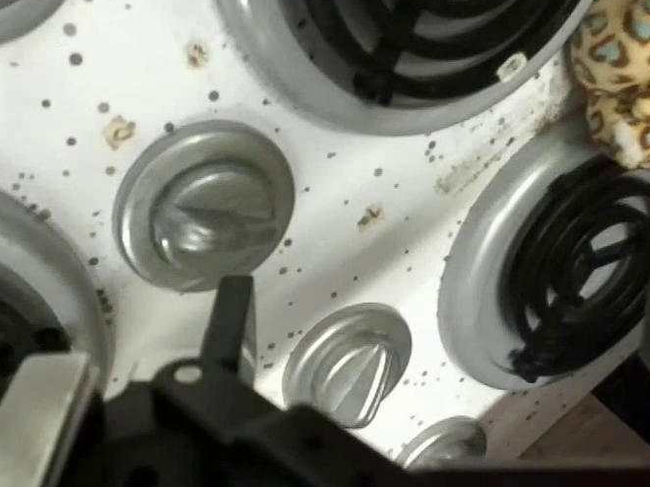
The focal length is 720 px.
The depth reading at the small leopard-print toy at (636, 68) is 213 mm.
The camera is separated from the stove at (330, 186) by 220 mm.
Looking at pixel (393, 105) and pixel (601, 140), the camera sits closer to pixel (393, 105).
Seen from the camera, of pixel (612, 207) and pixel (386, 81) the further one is pixel (612, 207).
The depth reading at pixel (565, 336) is 304 mm.
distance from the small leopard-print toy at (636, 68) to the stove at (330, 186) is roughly 98 mm
